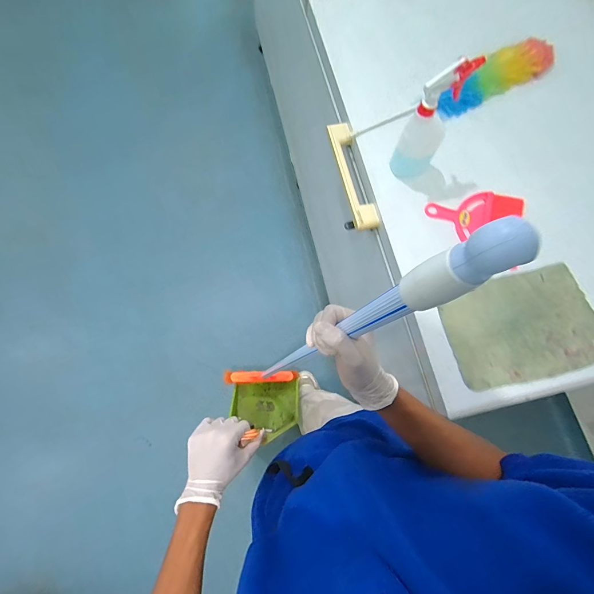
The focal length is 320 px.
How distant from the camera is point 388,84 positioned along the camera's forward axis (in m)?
0.793

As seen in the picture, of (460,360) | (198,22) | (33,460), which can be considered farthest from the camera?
(198,22)

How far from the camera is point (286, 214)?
1.604 meters

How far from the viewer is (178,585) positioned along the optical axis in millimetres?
365

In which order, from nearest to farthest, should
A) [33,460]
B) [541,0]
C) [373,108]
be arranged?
[373,108] < [541,0] < [33,460]

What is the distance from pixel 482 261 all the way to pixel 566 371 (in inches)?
26.42

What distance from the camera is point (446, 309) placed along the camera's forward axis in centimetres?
63.2

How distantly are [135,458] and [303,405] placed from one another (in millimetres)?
740

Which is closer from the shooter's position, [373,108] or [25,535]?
[373,108]

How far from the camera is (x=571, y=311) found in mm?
644

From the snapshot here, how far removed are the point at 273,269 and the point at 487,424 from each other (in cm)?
121.7

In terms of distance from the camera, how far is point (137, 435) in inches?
52.96

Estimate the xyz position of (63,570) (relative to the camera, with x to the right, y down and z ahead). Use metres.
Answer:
(-0.890, 1.040, 1.223)

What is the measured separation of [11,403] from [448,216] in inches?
71.08

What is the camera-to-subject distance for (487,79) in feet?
2.459

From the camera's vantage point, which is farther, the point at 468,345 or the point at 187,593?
the point at 468,345

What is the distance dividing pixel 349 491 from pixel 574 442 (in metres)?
1.505

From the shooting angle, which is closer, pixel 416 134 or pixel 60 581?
pixel 416 134

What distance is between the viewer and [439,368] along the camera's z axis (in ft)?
1.995

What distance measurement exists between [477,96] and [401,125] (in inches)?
10.78

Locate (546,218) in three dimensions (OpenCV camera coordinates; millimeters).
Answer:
(631, -199, 813)

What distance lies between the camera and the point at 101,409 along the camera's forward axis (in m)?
1.386

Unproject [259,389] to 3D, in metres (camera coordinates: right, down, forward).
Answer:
(-0.143, 0.353, 1.226)
